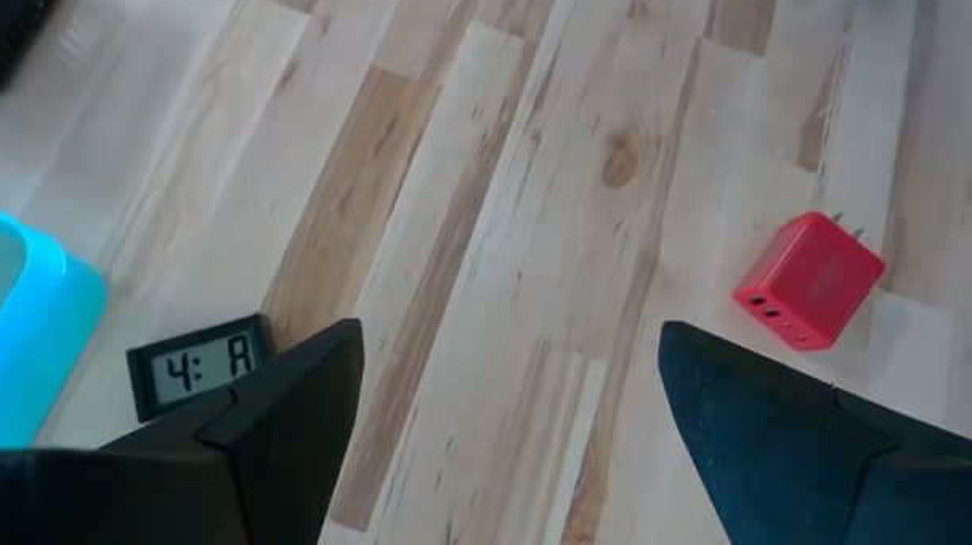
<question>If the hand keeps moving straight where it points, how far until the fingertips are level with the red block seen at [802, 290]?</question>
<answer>5.4 inches</answer>
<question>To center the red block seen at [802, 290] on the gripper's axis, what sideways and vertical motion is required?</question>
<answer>right: 6.2 inches, down: 1.8 inches</answer>
